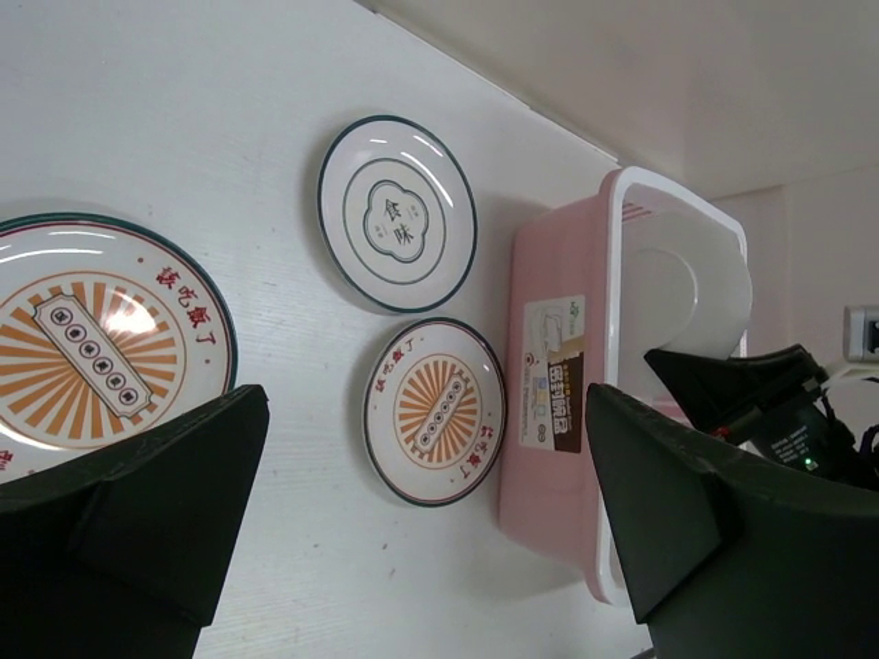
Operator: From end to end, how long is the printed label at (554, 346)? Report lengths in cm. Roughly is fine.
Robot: about 15cm
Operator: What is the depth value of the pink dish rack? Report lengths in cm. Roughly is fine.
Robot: about 53cm
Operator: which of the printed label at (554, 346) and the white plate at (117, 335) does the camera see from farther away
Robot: the printed label
